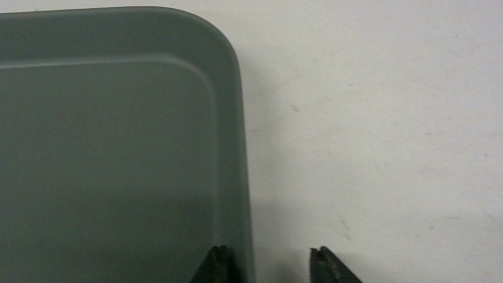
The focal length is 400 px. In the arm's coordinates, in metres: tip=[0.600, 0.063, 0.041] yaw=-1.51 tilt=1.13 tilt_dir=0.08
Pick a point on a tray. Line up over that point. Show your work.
Tray: pixel (74, 176)
Spot straight below the gripper: (265, 268)
Gap right in the picture ≈ -0.055 m
Gap up in the picture ≈ 0.026 m
Picture right, in the arm's axes = (cos(yaw), sin(yaw)) = (cos(-1.51), sin(-1.51)) = (0.061, -0.998)
Picture up, in the arm's axes = (-sin(yaw), cos(yaw)) = (0.998, 0.061)
Move = gap right × picture right + gap up × picture up = -0.055 × (0.061, -0.998) + 0.026 × (0.998, 0.061) = (0.023, 0.056) m
Target = tip + move = (0.600, 0.063) + (0.023, 0.056) = (0.623, 0.119) m
Distance to move = √(0.023² + 0.056²) = 0.061 m
Lined up before the move (within 0.02 m)? 0.061 ≥ 0.02, so no
